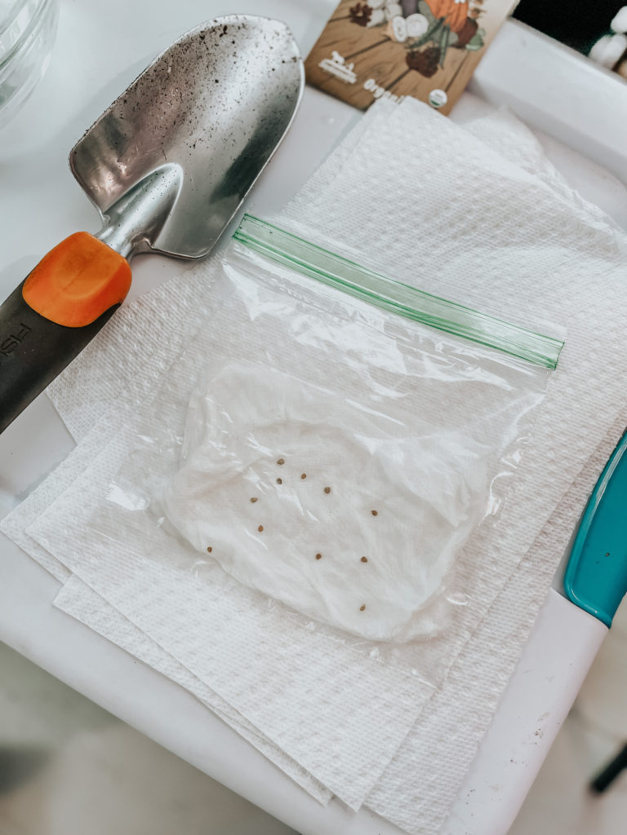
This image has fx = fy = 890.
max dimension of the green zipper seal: 16.5 centimetres.
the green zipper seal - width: 1.5 centimetres.
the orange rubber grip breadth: 3.8 centimetres.
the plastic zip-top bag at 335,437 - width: 16.9 centimetres.
